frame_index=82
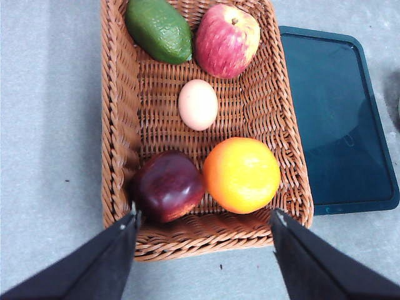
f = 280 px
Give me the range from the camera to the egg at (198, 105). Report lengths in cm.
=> 29.9 cm
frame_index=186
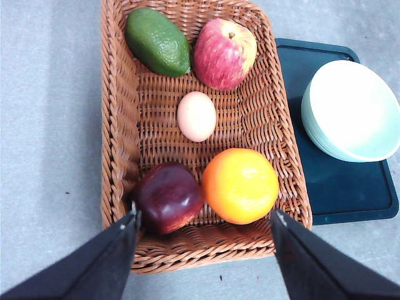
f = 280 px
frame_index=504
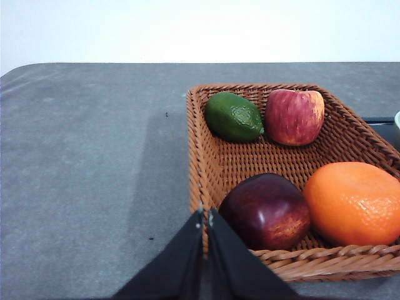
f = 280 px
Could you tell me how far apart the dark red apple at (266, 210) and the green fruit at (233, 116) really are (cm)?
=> 17.2 cm
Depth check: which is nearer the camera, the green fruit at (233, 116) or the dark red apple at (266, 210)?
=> The dark red apple
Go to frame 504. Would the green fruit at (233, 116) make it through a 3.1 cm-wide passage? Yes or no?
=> No
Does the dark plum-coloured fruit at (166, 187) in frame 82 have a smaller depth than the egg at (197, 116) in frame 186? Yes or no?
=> Yes
